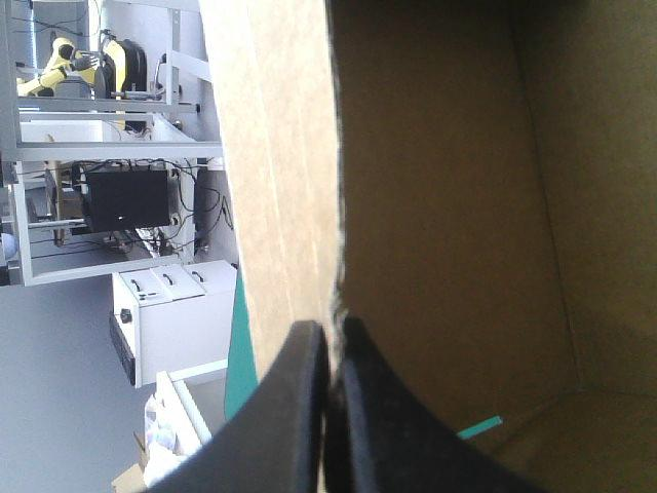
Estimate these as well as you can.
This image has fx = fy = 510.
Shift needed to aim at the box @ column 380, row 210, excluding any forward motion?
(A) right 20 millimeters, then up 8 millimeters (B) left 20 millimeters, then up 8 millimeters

A

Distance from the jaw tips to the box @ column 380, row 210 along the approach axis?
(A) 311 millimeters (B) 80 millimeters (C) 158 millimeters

B

